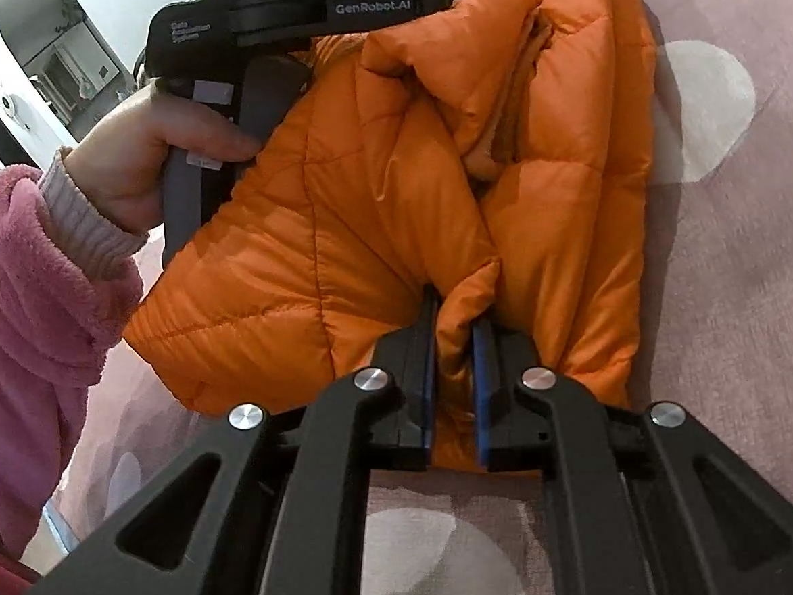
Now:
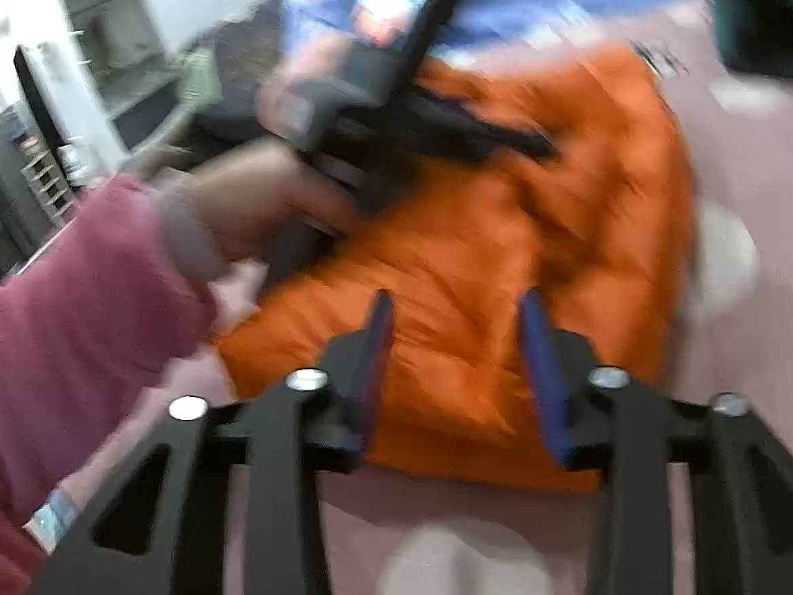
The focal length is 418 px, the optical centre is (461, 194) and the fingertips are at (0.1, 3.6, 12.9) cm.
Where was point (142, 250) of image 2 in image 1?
[23, 231]
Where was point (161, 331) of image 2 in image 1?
[67, 319]
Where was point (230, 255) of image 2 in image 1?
[122, 221]
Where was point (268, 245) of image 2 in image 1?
[159, 201]
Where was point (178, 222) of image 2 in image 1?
[57, 195]
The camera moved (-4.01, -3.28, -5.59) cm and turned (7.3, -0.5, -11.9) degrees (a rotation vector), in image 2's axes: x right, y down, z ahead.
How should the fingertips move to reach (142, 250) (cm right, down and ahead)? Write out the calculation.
In image 1: (23, 231)
Lens distortion: too large to triangulate
Depth by eye ≈ 15.0 cm
Right of the camera ≈ -14.7 cm
Down from the camera ≈ 2.6 cm
From the fingertips = (right, down, depth) − fingertips = (-14.7, 2.6, 15.0) − (0.1, 3.6, 12.9) = (-14.8, -1.0, 2.1) cm
If I closed now, would that point be between the fingertips? no
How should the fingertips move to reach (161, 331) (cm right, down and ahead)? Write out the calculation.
In image 1: (67, 319)
Lens distortion: too large to triangulate
Depth by eye ≈ 15.9 cm
Right of the camera ≈ -14.9 cm
Down from the camera ≈ 6.8 cm
From the fingertips = (right, down, depth) − fingertips = (-14.9, 6.8, 15.9) − (0.1, 3.6, 12.9) = (-15.0, 3.2, 3.0) cm
If I closed now, would that point be between the fingertips? no
